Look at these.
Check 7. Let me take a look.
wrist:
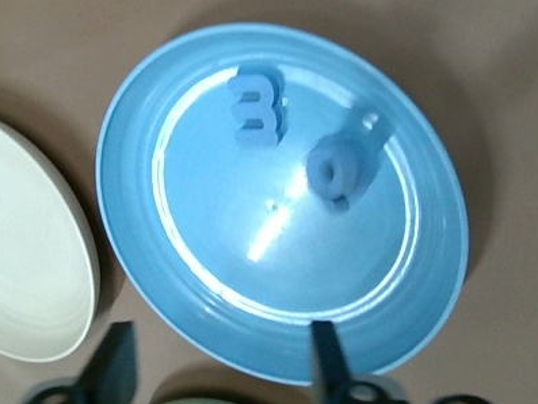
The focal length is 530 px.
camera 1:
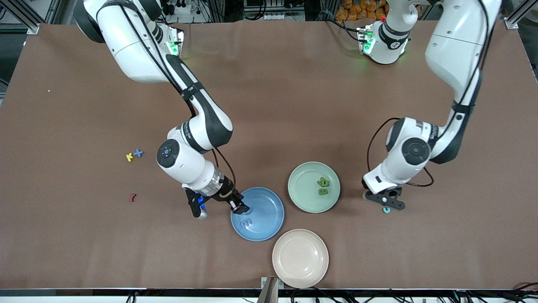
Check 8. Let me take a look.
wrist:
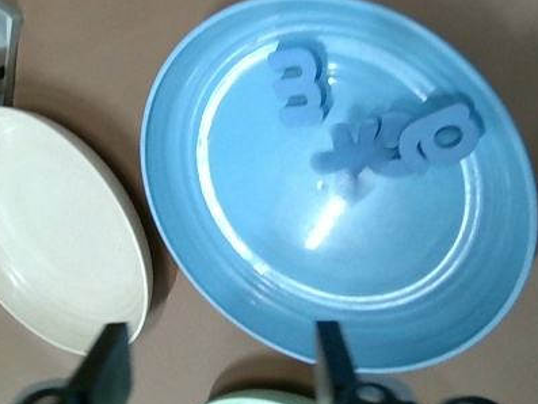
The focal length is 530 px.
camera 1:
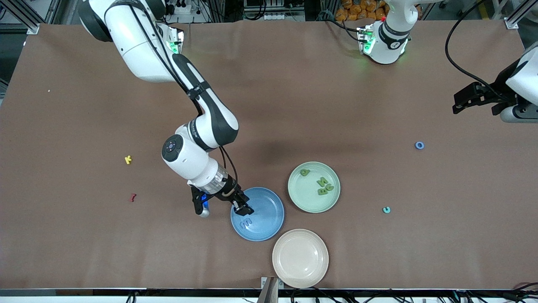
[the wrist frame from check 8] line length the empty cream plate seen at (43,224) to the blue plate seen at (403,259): 0.269 m
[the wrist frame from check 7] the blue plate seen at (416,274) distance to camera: 0.254 m
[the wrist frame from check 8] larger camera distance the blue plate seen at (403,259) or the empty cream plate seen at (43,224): the empty cream plate
